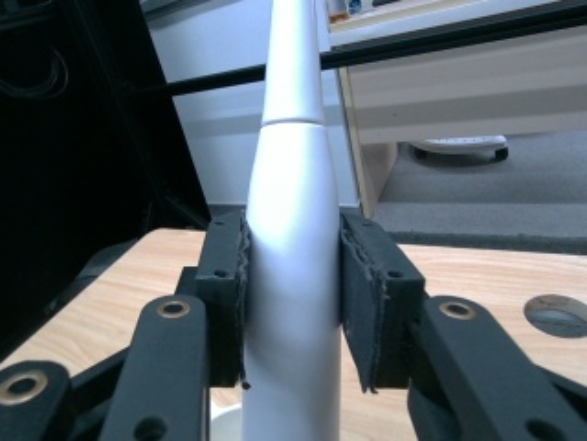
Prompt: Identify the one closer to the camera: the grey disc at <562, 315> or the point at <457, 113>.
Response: the grey disc at <562, 315>

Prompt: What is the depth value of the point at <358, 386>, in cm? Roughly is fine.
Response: about 33 centimetres

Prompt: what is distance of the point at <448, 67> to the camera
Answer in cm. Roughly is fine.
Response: about 123 centimetres

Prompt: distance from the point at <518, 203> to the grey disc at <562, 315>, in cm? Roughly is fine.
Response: about 126 centimetres

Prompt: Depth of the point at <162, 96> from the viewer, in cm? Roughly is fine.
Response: about 133 centimetres

